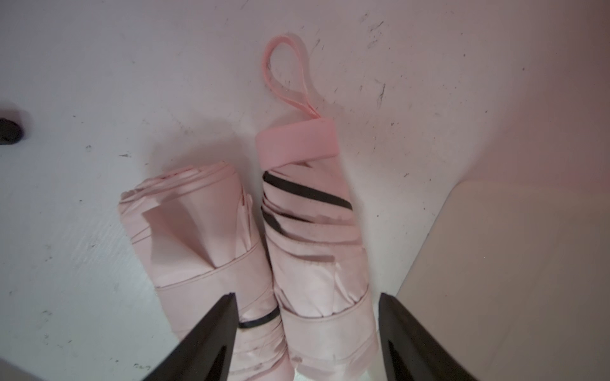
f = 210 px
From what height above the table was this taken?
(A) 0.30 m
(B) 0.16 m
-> B
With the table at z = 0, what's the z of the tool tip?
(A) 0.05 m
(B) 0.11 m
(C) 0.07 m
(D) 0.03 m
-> C
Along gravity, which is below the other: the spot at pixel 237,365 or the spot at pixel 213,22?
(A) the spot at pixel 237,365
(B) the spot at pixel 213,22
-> B
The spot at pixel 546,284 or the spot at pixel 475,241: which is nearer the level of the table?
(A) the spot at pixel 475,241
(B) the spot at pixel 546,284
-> A
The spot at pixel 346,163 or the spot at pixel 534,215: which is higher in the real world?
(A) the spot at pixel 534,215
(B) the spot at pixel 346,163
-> A
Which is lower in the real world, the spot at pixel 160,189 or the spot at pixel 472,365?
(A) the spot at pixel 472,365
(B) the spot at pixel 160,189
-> B
